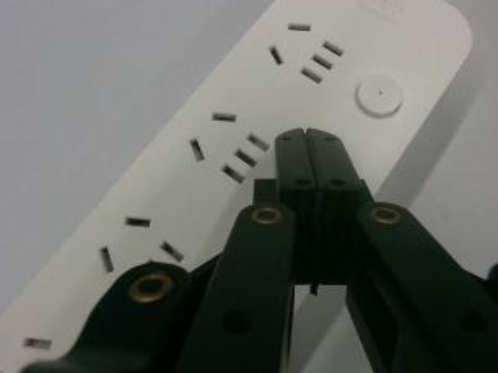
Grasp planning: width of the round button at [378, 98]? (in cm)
Around 1.5 cm.

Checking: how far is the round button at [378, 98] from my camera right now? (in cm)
Around 11.4 cm.

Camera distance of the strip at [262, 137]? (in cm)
Around 11.4 cm.

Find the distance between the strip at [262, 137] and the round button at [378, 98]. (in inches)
Around 1.6 in.

